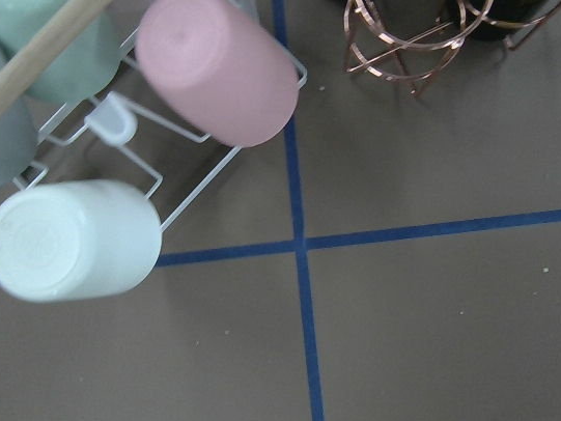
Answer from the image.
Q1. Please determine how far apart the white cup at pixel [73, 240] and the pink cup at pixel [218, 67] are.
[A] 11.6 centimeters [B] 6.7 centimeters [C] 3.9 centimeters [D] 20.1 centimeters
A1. A

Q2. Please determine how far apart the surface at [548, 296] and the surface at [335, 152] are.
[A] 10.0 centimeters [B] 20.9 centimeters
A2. B

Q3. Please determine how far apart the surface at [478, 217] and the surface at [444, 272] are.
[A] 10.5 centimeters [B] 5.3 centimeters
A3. B

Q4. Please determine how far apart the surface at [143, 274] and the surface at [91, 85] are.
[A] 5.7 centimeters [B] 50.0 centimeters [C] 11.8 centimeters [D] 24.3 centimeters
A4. C

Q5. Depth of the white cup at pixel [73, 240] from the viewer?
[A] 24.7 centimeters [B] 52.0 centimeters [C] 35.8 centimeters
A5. A

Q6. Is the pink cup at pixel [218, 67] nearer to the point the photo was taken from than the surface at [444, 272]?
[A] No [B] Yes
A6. B

